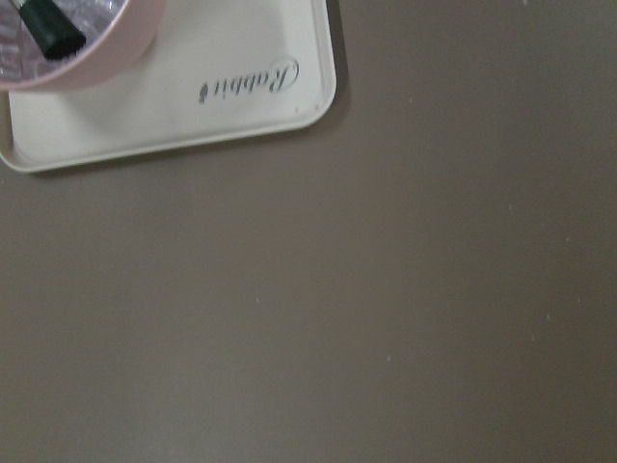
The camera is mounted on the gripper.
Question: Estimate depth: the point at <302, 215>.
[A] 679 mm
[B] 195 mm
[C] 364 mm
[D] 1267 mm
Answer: C

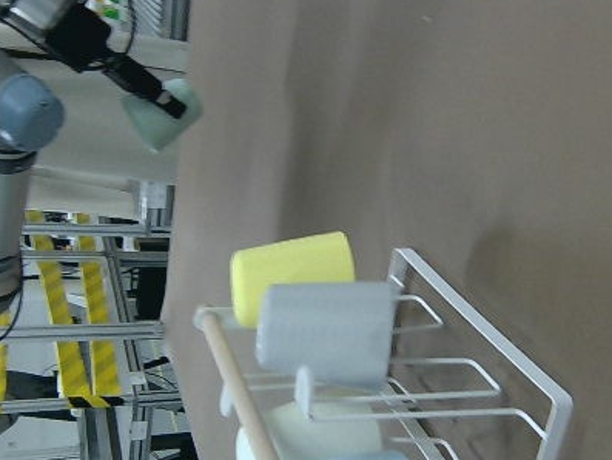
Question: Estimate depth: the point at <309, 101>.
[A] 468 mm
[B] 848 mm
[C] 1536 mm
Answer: B

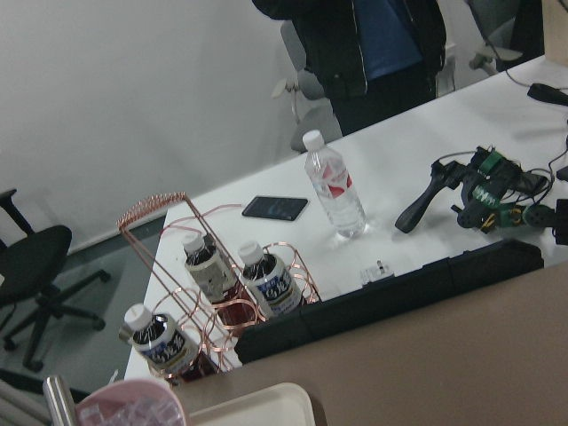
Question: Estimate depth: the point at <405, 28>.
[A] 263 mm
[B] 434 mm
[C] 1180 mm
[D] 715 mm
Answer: C

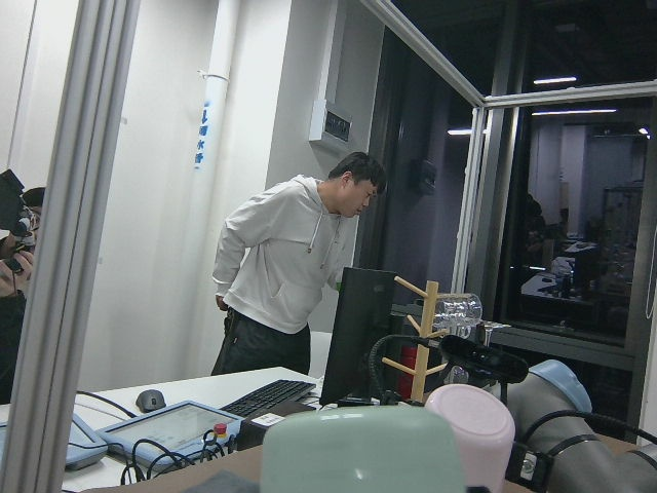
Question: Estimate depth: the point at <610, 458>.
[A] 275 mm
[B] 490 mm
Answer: B

